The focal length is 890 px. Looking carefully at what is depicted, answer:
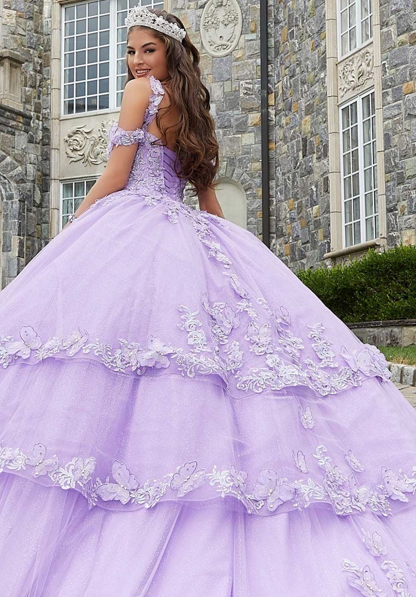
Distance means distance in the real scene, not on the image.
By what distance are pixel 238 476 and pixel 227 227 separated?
1.13 m

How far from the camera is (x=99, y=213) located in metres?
3.06

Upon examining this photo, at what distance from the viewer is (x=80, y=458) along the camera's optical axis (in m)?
2.40

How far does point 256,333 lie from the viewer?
2.73 metres

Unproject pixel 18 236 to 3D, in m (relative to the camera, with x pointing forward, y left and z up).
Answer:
(16.99, 3.62, 1.19)

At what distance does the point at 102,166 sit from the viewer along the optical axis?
16824 mm

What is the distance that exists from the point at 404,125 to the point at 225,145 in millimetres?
4385

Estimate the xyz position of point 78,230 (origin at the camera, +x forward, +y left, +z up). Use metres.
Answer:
(2.99, 0.44, 0.23)

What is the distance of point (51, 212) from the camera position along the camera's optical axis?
17.6m

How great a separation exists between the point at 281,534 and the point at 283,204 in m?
12.9

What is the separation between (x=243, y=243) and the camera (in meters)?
3.17

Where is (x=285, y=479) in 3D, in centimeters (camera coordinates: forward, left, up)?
(241, -21, -48)

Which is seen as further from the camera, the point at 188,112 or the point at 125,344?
the point at 188,112

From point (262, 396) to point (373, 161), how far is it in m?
10.7

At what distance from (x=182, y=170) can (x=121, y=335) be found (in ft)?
2.99

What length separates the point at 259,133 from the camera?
1542 centimetres

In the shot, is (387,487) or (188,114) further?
(188,114)

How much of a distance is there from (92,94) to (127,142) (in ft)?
49.0

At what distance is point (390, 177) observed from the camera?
12124mm

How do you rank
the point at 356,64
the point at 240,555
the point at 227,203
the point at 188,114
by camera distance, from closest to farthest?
the point at 240,555
the point at 188,114
the point at 356,64
the point at 227,203

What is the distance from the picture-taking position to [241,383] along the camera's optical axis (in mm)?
2595

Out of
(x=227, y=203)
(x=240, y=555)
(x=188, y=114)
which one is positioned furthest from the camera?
(x=227, y=203)

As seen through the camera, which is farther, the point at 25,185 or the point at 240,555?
the point at 25,185
